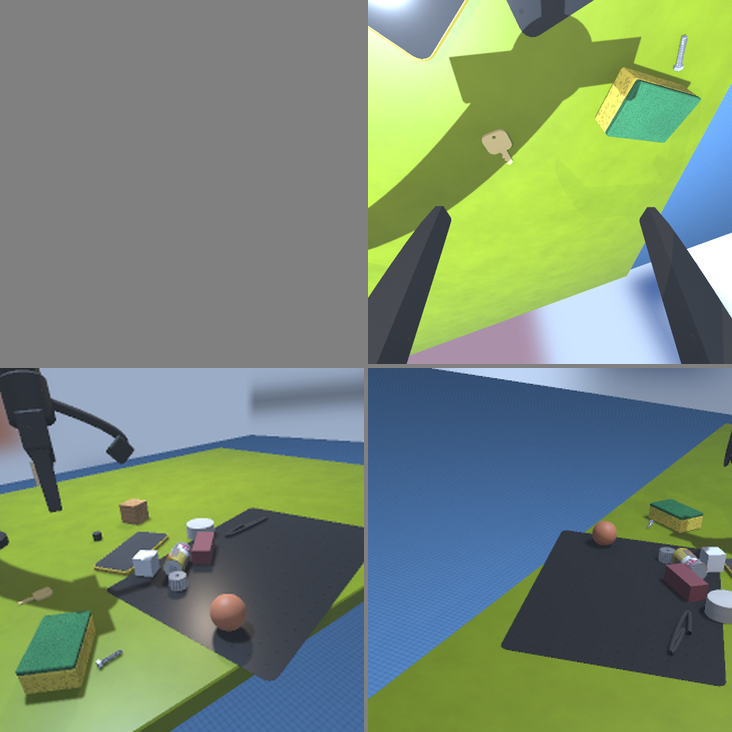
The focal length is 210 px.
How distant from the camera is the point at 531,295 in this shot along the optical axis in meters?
0.769

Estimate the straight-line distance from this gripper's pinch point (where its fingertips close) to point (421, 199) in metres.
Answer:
0.211

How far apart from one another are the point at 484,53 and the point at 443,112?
0.062 m

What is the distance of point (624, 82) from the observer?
0.194 meters

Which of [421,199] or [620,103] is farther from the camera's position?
[421,199]

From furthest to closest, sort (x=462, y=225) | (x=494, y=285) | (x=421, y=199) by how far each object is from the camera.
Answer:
1. (x=494, y=285)
2. (x=462, y=225)
3. (x=421, y=199)

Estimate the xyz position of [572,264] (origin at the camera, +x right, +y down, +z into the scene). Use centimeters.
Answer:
(6.6, 24.5, 63.0)

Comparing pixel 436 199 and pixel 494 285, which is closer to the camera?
pixel 436 199

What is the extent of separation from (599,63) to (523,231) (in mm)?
292

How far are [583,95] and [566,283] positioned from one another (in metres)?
0.730

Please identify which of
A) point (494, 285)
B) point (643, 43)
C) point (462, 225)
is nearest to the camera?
point (643, 43)

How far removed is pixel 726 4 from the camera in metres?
0.184

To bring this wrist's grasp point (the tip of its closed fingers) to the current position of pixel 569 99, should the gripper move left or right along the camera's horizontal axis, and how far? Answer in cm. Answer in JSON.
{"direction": "right", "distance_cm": 2.1}

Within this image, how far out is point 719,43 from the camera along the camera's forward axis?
0.211 metres

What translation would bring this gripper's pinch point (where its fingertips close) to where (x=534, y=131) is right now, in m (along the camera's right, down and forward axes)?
(-0.015, -0.069, 0.120)

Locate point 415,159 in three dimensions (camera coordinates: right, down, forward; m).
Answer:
(-0.133, -0.023, 0.211)

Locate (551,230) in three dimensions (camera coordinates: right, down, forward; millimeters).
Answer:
(2, 95, 416)

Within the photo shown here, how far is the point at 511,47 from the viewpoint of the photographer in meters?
0.162

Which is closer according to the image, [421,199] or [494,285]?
[421,199]

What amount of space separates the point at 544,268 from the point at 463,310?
0.308 meters

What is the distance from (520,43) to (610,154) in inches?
7.03

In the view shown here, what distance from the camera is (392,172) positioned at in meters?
0.215

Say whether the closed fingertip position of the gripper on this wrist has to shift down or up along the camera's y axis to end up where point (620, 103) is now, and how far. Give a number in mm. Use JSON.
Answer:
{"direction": "up", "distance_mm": 89}

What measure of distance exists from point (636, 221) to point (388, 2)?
0.528 meters

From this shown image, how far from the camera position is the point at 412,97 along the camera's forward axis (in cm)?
16.8

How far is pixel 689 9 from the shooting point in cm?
17.8

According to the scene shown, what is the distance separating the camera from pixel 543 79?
187 millimetres
